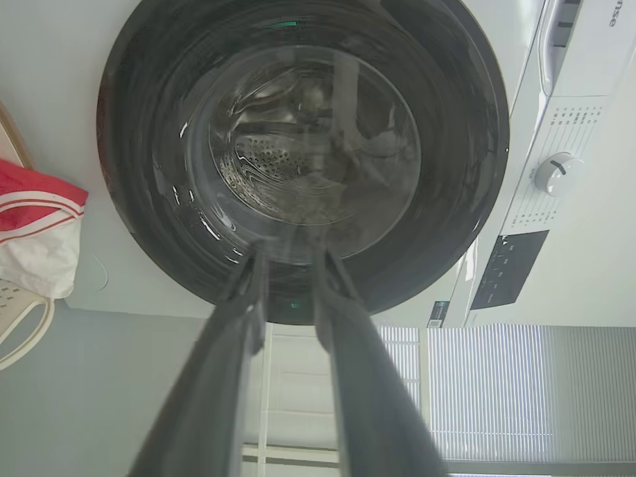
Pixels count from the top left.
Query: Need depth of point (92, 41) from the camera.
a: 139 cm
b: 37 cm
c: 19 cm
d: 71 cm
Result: b: 37 cm
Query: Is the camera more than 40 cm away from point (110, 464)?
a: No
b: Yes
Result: b: Yes
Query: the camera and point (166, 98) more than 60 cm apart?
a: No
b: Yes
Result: a: No
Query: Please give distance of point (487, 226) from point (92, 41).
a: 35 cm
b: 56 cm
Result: b: 56 cm
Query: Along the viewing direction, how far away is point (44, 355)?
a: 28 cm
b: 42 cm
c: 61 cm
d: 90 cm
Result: c: 61 cm
